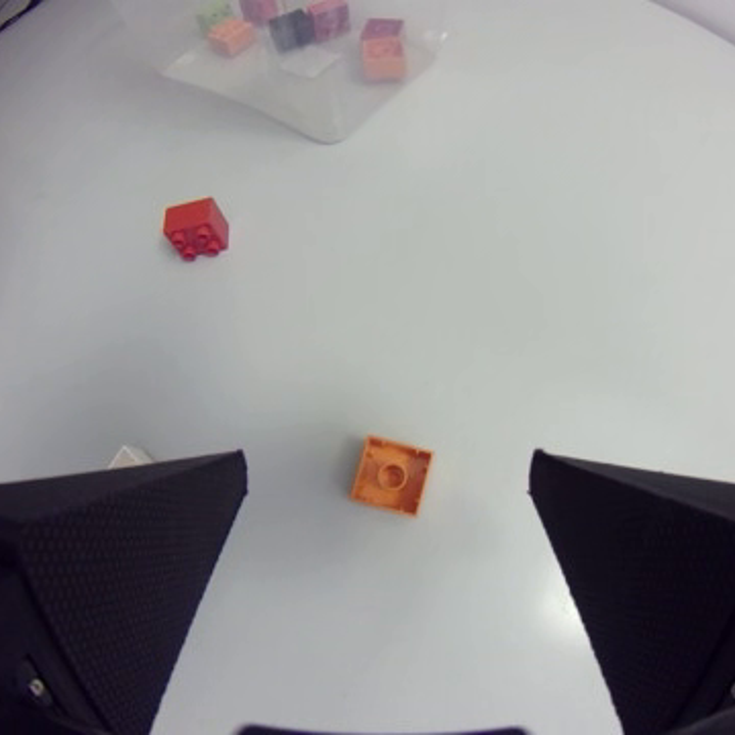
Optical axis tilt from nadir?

17°.

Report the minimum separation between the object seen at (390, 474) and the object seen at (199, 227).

0.14 meters.

